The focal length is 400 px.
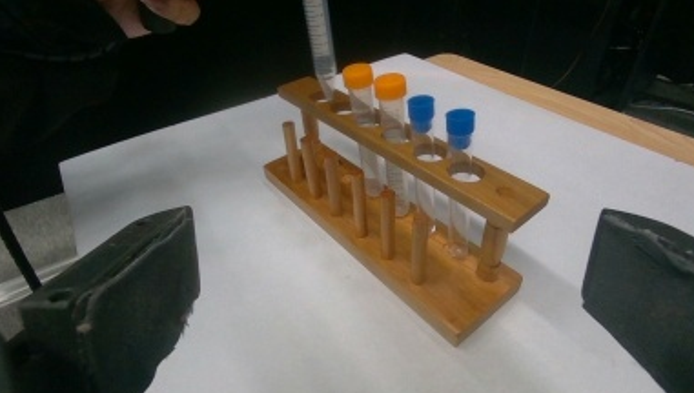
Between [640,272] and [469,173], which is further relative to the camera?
[469,173]

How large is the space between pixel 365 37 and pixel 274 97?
107.0 cm

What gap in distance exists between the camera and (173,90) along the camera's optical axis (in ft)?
3.827

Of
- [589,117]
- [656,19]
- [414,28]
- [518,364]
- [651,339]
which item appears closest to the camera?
[651,339]

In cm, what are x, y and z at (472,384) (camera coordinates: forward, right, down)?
(22.4, 7.2, 10.8)

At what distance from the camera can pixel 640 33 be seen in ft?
4.478

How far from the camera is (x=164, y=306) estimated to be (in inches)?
2.97

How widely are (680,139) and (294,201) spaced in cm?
43.5

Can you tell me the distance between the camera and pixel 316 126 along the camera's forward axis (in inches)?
14.51

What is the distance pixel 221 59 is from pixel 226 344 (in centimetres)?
109.4

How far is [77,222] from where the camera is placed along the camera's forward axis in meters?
0.359

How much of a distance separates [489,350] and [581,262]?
0.108m

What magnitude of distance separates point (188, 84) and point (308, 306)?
108.4cm

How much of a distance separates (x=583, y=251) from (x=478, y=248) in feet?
0.277

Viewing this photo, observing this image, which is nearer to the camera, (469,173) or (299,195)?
(469,173)

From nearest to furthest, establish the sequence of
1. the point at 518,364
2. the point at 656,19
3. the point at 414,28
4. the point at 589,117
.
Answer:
the point at 518,364, the point at 589,117, the point at 656,19, the point at 414,28

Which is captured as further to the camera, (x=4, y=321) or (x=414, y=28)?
(x=414, y=28)

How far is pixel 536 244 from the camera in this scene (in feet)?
1.001

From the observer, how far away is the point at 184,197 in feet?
1.245

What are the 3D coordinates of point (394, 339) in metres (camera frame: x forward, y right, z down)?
(0.249, 0.030, 0.090)

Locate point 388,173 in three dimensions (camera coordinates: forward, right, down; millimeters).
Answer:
(297, 31, -17)

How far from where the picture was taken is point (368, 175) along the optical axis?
0.323 metres

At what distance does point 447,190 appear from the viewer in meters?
0.236
